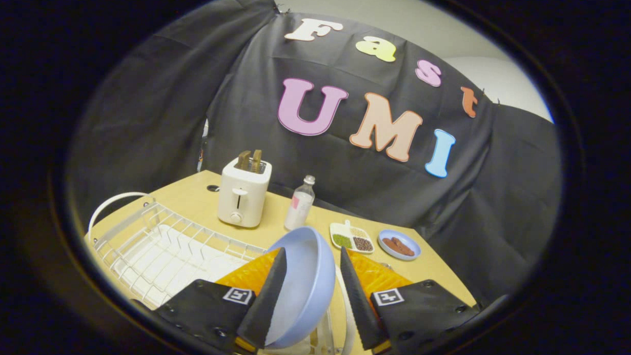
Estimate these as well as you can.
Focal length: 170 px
Prompt: Give me the depth of pixel (378,140). (Unit: centimeters)
Response: 78.0 centimeters

Prompt: Pixel (375,126) to pixel (182,194), how far, in centimeters?
Response: 91.8 centimeters

Prompt: Is it the case that pixel (281,192) is closer to the camera than pixel (182,194)? True or false?
Response: false

Prompt: Tell me how far into the scene pixel (420,207) sits, measured from the camera. (Unit: centimeters)
Response: 81.1 centimeters

Prompt: From this vantage point, how far off is pixel (375,126), in centimeters?
Response: 76.5 centimeters

Prompt: Estimate how far from the lens pixel (238,195) is. (Unit: centimeters)
Response: 39.6 centimeters

Prompt: distance camera pixel (313,159)
(Unit: centimeters)
Response: 82.4 centimeters

